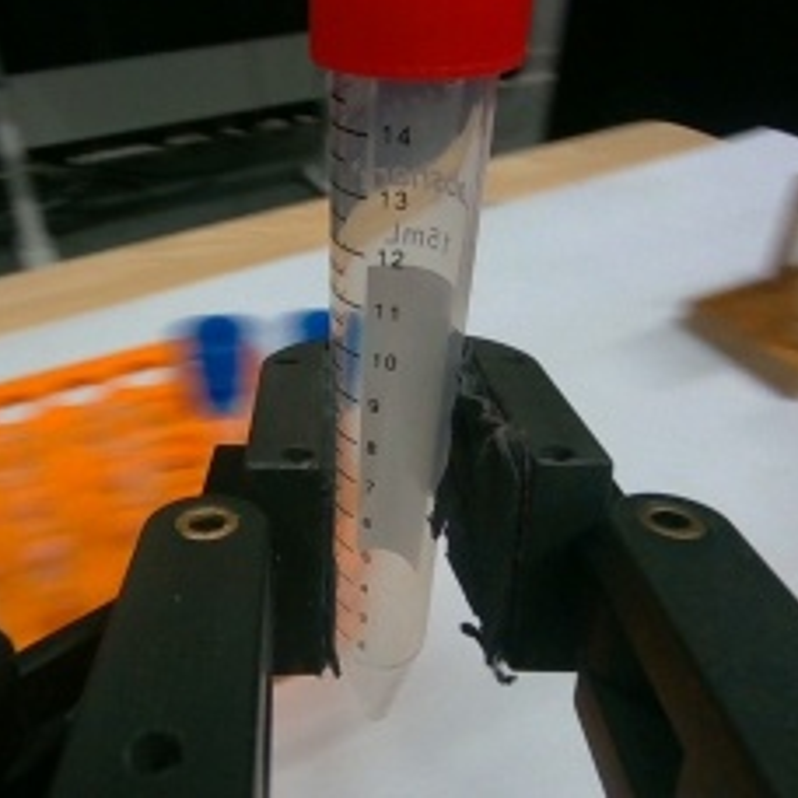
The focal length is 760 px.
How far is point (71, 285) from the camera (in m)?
0.449
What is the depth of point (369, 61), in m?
0.067
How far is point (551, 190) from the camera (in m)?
0.502
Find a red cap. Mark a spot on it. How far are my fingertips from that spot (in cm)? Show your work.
Where the fingertips would meet: pixel (386, 429), depth ≈ 11.4 cm
Red cap: pixel (418, 19), depth ≈ 6.4 cm
Forward = object depth − fingertip depth = 6.4 − 11.4 = -5.0 cm
Right of the fingertips ≈ -0.2 cm
Down from the fingertips ≈ -3.8 cm
Total distance = √(forward² + right² + down²) = √((-5.0)² + (-0.2)² + (-3.8)²) = 6.3 cm
